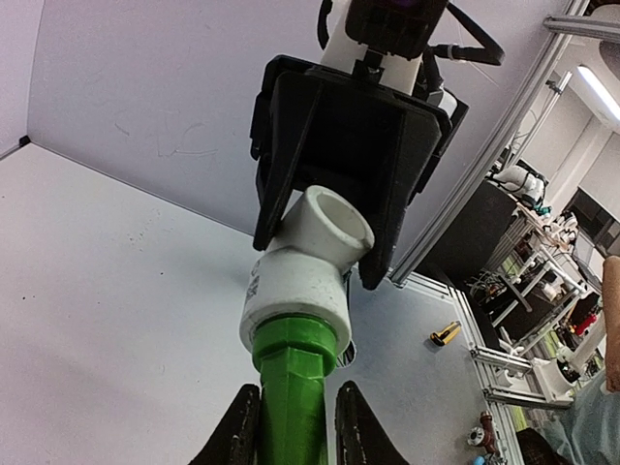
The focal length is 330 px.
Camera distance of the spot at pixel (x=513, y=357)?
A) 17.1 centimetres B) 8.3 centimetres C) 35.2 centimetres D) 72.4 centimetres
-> D
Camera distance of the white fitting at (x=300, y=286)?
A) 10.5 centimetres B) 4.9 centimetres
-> A
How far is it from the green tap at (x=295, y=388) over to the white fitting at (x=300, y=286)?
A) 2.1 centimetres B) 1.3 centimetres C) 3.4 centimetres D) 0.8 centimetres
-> C
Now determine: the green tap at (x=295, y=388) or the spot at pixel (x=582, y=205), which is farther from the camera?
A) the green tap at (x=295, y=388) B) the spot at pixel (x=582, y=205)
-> B
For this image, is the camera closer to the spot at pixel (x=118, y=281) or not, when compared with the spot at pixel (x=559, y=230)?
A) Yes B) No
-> A
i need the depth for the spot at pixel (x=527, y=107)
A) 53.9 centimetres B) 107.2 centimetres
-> A
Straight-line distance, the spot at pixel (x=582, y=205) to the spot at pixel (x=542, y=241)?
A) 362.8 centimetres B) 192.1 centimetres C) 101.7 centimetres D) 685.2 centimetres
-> A
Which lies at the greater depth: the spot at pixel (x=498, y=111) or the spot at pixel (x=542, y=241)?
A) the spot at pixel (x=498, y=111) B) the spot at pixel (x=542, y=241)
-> B
